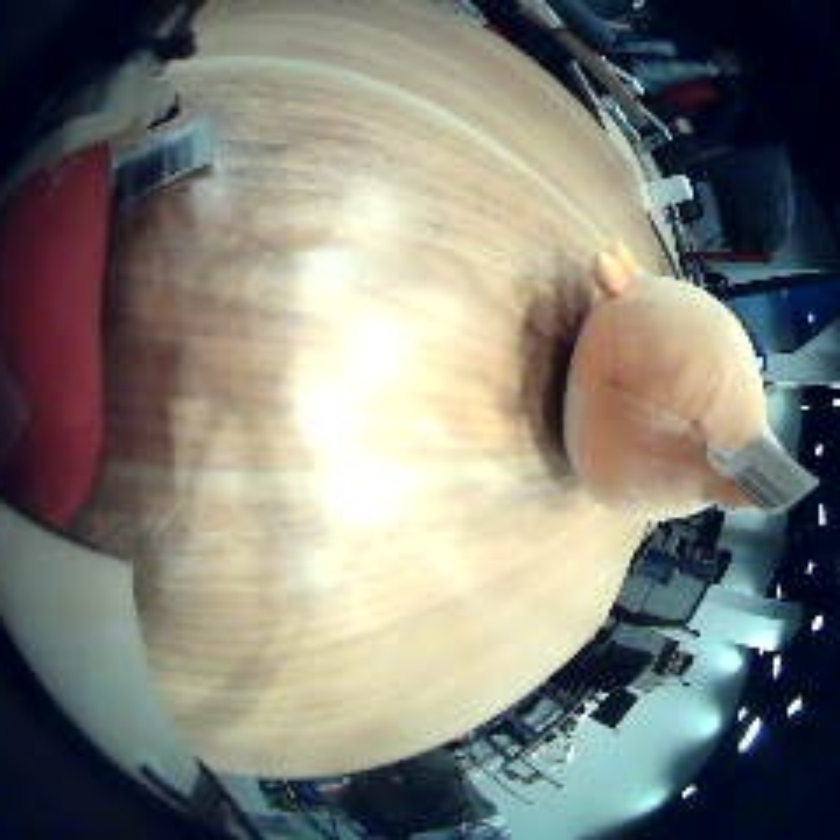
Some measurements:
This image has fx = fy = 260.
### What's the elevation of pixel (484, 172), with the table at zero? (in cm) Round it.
0

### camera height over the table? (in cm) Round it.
8

